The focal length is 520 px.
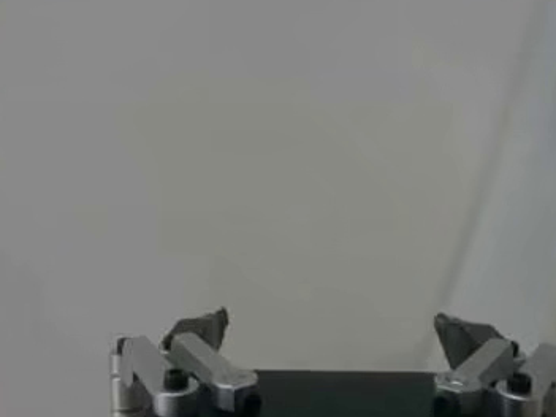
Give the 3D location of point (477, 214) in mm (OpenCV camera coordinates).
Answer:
(239, 7, 608)

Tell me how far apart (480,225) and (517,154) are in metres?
0.096

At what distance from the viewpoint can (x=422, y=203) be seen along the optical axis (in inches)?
27.12

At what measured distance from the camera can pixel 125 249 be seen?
716 millimetres

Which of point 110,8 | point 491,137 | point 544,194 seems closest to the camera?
point 544,194

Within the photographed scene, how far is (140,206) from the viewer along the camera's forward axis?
2.323 feet

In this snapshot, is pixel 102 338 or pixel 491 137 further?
pixel 102 338

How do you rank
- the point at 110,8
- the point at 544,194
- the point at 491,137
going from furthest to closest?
the point at 110,8 → the point at 491,137 → the point at 544,194

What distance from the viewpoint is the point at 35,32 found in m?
0.689

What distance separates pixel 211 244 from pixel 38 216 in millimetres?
233

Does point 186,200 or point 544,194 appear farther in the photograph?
point 186,200

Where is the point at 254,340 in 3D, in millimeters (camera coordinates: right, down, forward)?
(-31, 179, 722)

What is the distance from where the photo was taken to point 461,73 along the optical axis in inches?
26.32

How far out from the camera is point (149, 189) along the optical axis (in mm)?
705

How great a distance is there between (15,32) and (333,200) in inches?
18.46

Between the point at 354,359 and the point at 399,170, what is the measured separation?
26.5 centimetres

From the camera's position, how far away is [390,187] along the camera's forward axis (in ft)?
2.261

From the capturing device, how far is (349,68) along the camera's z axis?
67.5cm

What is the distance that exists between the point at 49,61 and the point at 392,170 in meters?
0.471

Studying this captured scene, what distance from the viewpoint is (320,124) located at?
68.5cm

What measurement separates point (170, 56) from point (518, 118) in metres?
0.437

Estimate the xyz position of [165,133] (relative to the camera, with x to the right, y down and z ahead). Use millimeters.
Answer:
(-147, -98, 696)
